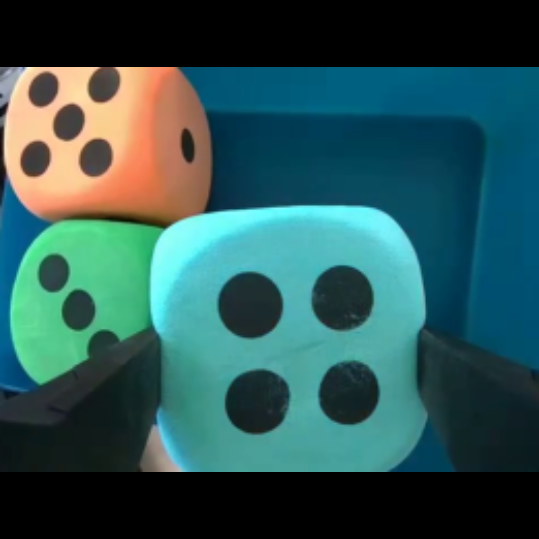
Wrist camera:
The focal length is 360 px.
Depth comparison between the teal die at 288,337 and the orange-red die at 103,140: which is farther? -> orange-red die
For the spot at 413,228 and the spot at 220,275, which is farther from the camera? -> spot at 413,228
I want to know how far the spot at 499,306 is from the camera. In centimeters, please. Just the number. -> 17
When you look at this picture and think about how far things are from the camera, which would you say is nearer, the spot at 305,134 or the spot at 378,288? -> spot at 378,288
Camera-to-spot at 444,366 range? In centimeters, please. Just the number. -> 9
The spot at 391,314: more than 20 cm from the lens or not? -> no
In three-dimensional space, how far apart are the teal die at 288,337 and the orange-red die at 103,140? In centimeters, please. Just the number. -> 12
